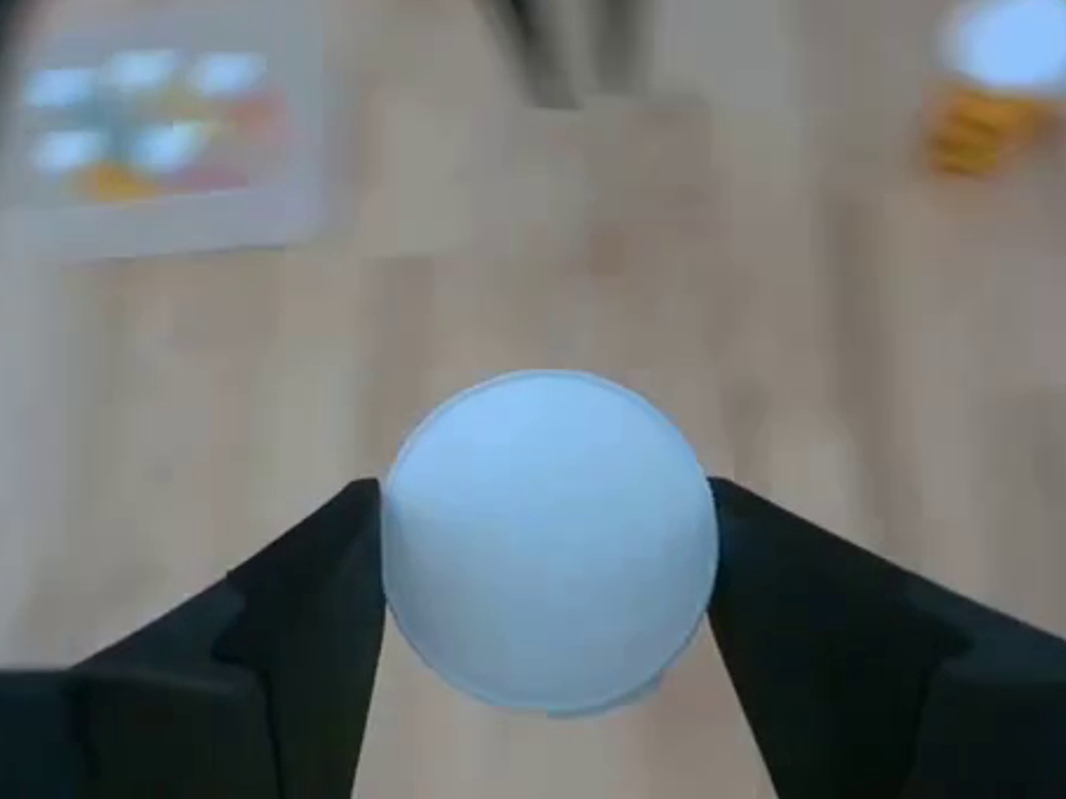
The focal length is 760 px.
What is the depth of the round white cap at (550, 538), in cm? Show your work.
Actual size ≈ 4.3 cm
Opposite edges: (550, 370), (550, 713)
Size in pixels = 713 - 370 = 343 px
Depth = focal length · actual size / size in pixels = 760 · 4.3 / 343 = 9.5 cm
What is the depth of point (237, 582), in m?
0.074
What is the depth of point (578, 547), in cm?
9.5
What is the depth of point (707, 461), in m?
0.330
